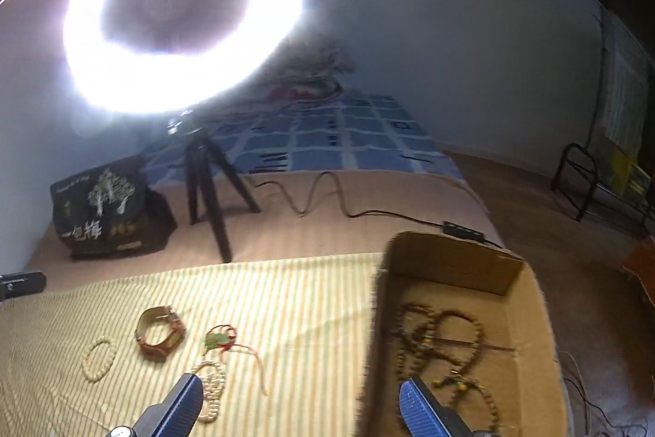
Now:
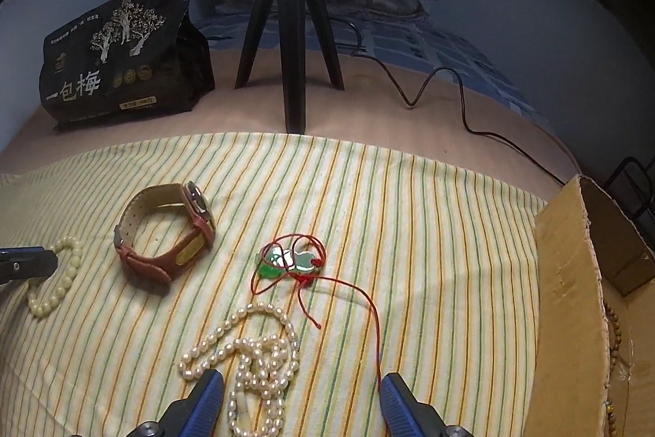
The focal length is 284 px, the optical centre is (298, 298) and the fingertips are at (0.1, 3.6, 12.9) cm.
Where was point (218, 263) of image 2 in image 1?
[187, 344]
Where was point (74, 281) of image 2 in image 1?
[114, 360]
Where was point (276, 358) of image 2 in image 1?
[214, 382]
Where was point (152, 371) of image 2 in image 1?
[160, 397]
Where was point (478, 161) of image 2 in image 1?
[349, 242]
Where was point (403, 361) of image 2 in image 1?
[275, 377]
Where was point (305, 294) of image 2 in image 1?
[226, 353]
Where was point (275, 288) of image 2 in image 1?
[213, 352]
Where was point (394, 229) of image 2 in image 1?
[274, 310]
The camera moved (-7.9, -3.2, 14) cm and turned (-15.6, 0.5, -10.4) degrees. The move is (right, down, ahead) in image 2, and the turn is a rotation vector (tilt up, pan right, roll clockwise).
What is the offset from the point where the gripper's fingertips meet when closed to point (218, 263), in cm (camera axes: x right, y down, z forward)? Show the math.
Same point in image 1: (187, 344)
Lens distortion: too large to triangulate
Depth by eye ≈ 14.3 cm
Right of the camera ≈ -4.2 cm
Down from the camera ≈ -1.8 cm
From the fingertips = (right, down, depth) - fingertips = (-4.2, -1.8, 14.3) - (0.1, 3.6, 12.9) = (-4.3, -5.4, 1.4) cm
Would the fingertips close on that exact spot? no
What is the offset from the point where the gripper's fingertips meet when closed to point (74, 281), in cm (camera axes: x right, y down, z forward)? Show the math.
Same point in image 1: (114, 360)
Lens distortion: too large to triangulate
Depth by eye ≈ 13.7 cm
Right of the camera ≈ -14.2 cm
Down from the camera ≈ -1.1 cm
From the fingertips = (right, down, depth) - fingertips = (-14.2, -1.1, 13.7) - (0.1, 3.6, 12.9) = (-14.3, -4.7, 0.8) cm
Would the fingertips close on that exact spot? no
